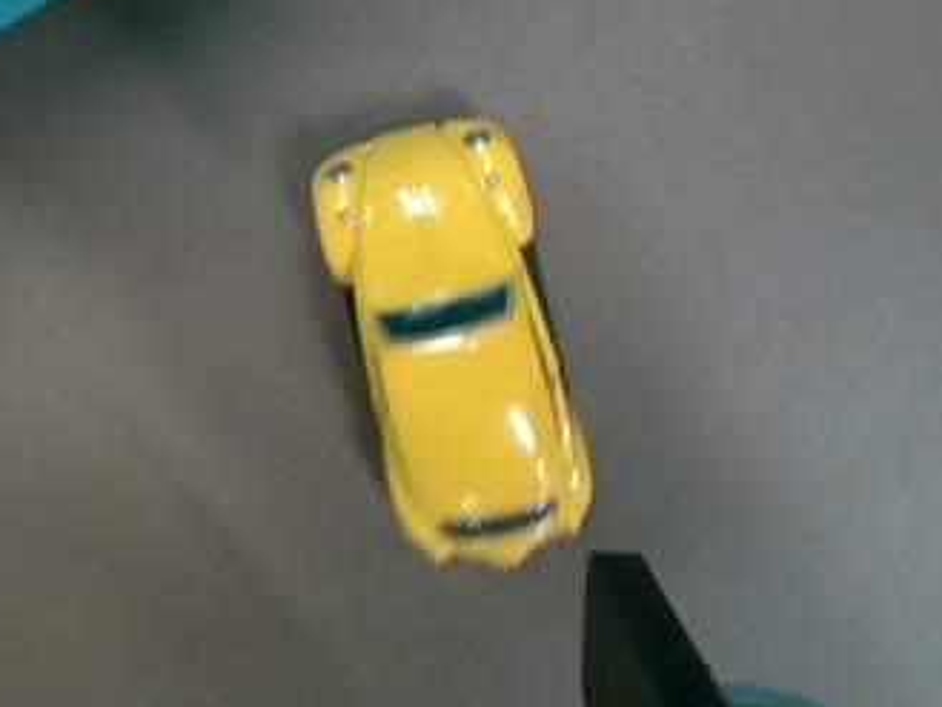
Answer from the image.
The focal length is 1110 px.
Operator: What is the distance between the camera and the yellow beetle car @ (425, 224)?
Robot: Close to 9.1 inches.
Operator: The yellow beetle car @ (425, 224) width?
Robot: About 1.6 inches across.
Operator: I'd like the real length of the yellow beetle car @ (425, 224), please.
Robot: I make the yellow beetle car @ (425, 224) about 3.9 inches.
